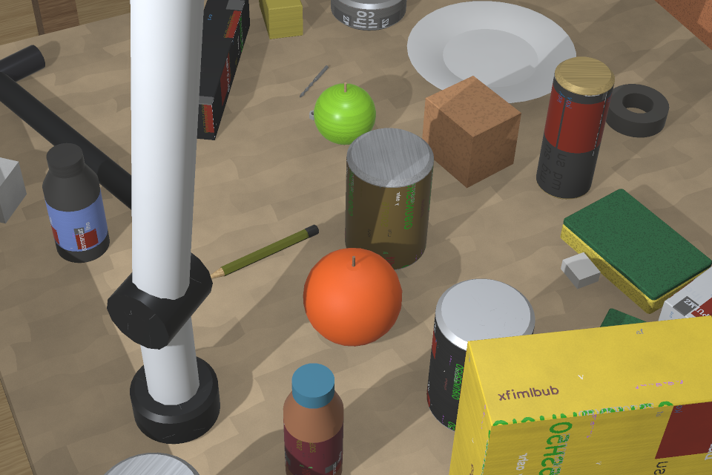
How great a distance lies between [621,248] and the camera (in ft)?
3.388

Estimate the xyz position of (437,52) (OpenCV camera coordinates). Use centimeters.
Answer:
(8.8, -19.9, 125.7)

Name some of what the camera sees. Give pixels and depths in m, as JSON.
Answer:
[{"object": "block", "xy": [282, 18], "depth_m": 1.261}, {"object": "sponge", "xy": [634, 249], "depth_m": 1.032}]

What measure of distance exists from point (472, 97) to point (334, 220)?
0.177 meters

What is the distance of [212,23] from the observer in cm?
121.8

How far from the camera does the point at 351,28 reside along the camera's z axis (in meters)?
1.295

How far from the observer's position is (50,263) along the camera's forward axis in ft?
3.408

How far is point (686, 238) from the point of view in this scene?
3.536 ft

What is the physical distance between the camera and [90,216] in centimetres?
100.7

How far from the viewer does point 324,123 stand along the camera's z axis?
112.7cm

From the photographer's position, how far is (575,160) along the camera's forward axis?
107.0cm

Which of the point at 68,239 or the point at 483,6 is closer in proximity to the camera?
the point at 68,239

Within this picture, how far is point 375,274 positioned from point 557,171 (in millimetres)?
242

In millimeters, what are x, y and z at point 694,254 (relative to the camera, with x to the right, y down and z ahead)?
(298, 15, 1030)

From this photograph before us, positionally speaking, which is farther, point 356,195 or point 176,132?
point 356,195

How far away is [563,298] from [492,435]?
1.241ft

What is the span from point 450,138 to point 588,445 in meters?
0.472

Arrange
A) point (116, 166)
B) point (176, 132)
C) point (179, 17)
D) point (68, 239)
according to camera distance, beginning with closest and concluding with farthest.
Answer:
point (179, 17) < point (176, 132) < point (68, 239) < point (116, 166)
